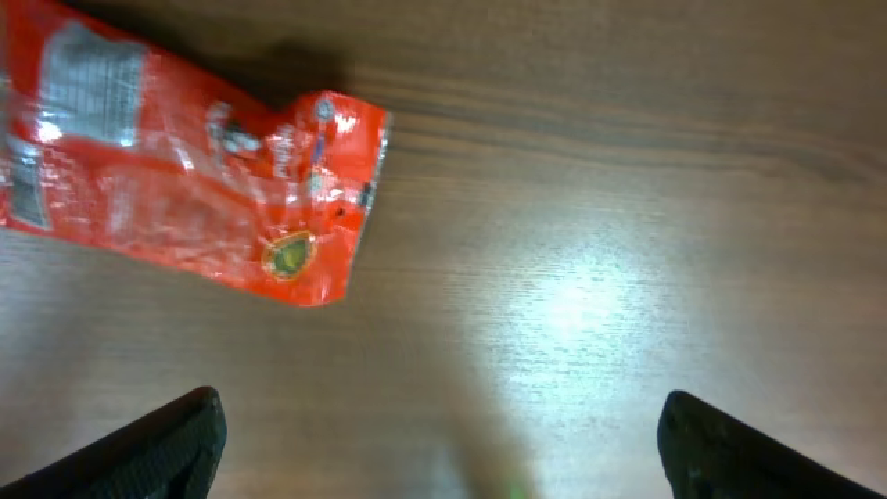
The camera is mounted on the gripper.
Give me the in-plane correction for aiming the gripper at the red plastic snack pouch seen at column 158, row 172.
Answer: Left 119 millimetres, up 22 millimetres.
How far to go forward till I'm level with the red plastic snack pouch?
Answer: Approx. 112 millimetres.
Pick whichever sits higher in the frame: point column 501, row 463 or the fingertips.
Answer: The fingertips.
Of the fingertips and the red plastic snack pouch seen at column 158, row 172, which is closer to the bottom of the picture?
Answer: The fingertips.
